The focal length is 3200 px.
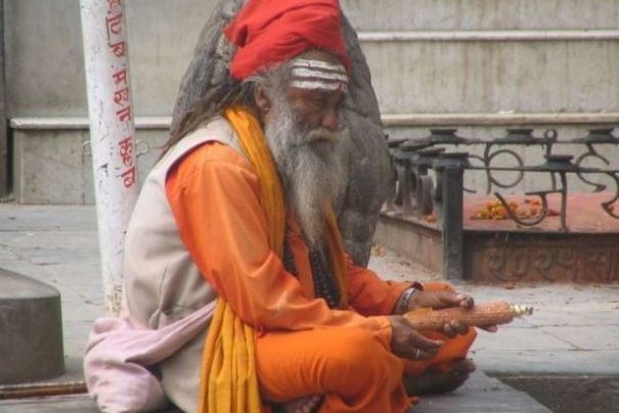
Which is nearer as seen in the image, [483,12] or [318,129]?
[318,129]

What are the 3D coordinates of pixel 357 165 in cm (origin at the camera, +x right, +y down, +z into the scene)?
(20, -18, 1357)

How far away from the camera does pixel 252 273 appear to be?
27.4ft

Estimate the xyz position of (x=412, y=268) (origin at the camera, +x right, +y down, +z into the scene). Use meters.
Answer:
(0.61, 0.37, 19.00)

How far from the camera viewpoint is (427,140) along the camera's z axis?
2172cm

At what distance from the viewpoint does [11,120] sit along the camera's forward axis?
83.5 feet

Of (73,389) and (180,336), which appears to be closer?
(180,336)

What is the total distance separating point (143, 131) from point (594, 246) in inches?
336

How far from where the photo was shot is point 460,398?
1035cm

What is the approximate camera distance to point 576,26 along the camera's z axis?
2645 cm

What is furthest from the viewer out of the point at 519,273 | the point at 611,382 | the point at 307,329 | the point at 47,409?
the point at 519,273

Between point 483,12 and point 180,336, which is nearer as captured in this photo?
point 180,336

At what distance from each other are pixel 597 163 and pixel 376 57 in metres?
1.99

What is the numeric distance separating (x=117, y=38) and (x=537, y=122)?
46.0 ft

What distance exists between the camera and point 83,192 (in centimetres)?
2531

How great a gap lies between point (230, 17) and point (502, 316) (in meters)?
1.54

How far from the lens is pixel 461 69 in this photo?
2628 cm

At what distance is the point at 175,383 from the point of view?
896cm

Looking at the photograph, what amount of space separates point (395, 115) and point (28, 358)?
15333 millimetres

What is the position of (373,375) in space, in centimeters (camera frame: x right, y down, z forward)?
(17, 44, 839)

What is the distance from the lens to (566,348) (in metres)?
14.2

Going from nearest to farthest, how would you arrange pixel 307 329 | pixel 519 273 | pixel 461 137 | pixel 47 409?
pixel 307 329
pixel 47 409
pixel 519 273
pixel 461 137

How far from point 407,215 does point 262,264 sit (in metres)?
11.3
